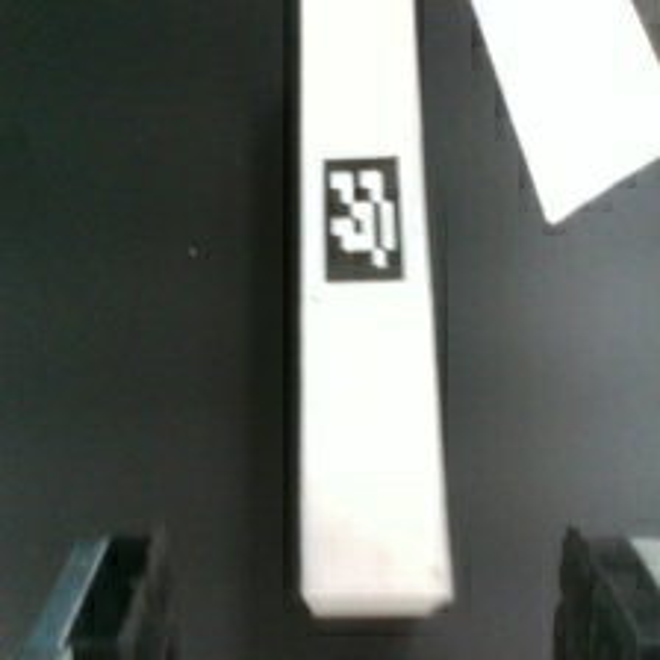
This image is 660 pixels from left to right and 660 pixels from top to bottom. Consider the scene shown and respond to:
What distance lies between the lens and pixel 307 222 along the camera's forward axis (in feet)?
0.38

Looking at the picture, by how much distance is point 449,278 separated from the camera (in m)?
0.14

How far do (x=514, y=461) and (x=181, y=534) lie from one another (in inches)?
3.70

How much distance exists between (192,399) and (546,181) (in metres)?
0.12

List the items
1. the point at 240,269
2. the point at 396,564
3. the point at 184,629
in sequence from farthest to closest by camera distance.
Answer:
the point at 240,269, the point at 184,629, the point at 396,564

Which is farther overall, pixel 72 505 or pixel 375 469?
pixel 72 505

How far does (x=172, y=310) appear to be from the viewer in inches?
5.69

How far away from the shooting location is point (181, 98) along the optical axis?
0.532 feet

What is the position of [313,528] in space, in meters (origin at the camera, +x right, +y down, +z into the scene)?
(-0.004, 0.025, 0.099)

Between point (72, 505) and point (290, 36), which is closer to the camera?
point (72, 505)

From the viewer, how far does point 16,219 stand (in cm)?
15.4

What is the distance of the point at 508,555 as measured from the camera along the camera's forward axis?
126 mm

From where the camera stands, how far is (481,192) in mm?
151

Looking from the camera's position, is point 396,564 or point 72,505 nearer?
point 396,564

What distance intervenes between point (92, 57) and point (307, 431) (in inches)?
4.82

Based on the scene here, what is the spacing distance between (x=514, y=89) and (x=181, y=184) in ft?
0.37

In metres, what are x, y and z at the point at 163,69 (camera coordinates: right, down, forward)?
(-0.061, -0.051, 0.165)

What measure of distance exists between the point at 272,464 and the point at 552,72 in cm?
12.0

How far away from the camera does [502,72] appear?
16.1 cm

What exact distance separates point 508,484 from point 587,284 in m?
0.04

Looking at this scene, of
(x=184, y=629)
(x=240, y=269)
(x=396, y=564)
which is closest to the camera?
(x=396, y=564)

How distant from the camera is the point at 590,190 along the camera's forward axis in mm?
150

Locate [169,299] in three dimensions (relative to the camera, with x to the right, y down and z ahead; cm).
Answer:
(-5.2, -0.5, 14.6)
